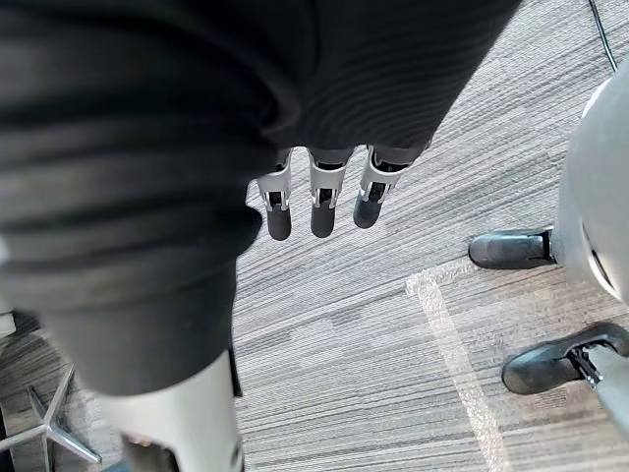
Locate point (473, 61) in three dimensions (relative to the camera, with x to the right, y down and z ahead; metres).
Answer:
(0.033, -0.037, 0.058)

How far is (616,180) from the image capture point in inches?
5.83

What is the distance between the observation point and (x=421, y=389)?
0.562 metres

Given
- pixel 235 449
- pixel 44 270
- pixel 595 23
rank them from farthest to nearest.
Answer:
pixel 595 23
pixel 235 449
pixel 44 270

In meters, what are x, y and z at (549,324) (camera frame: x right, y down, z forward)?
(0.394, 0.119, 0.477)

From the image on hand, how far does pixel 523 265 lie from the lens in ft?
1.565

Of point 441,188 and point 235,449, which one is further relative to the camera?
point 441,188

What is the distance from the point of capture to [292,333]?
681 millimetres

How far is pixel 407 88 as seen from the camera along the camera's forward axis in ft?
0.197

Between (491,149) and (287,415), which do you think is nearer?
(491,149)

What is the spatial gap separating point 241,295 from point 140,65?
728 mm

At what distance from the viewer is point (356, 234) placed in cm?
61.0

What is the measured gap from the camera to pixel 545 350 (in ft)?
1.526

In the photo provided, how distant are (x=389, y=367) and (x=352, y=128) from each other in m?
0.599

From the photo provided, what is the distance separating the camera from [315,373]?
0.658 metres

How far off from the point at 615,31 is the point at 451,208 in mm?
357

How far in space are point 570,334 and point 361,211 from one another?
51.1cm

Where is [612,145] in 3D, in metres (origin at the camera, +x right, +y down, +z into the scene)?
(0.154, -0.053, 0.145)

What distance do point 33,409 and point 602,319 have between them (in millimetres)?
1556

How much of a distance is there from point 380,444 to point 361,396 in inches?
3.85

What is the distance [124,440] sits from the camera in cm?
6.4

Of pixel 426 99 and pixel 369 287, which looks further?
pixel 369 287

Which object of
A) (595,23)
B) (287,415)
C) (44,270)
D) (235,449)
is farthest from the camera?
(287,415)
